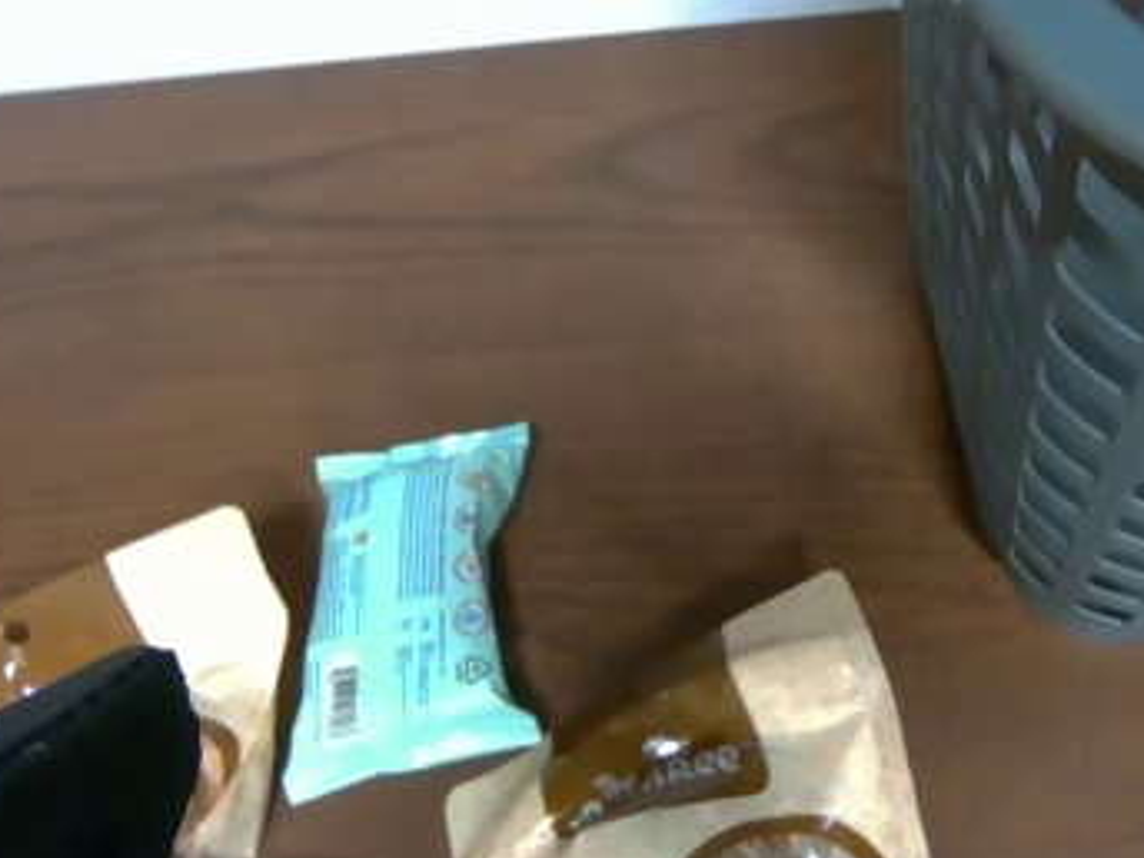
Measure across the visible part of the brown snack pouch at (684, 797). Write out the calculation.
Real span ≈ 15.0 cm
Edge pixels: (452, 854), (901, 745)
Apparent span = √((901 − 452)² + (854 − 745)²) = 462 px
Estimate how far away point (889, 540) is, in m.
0.412
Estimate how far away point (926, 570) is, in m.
0.405
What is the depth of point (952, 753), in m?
0.365
